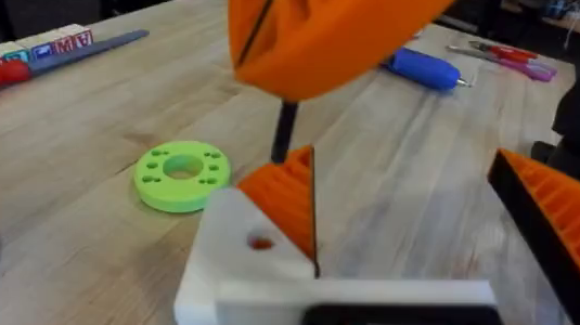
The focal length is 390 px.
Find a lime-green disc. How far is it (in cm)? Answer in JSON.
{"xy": [182, 168], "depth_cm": 40.4}
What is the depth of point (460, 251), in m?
0.37
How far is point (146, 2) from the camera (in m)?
2.57
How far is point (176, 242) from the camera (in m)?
0.34
